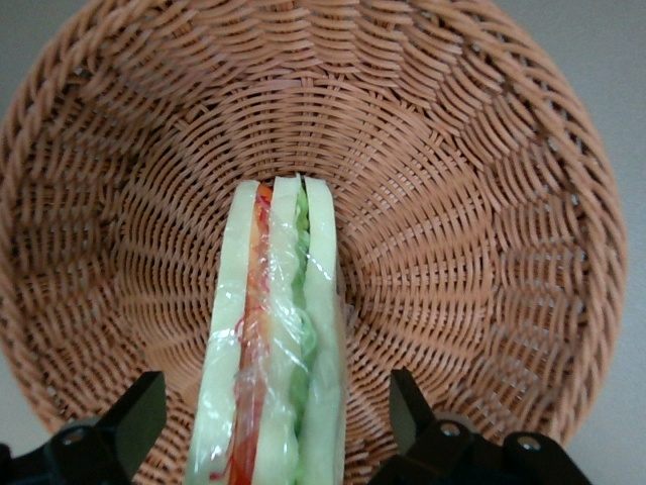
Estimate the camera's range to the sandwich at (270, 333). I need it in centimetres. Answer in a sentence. It's roughly 14.1 cm from the lens.
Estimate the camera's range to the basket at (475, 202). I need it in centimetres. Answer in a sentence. It's roughly 19.8 cm from the lens.
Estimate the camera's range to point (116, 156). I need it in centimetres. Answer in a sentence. It's roughly 20.8 cm from the lens.
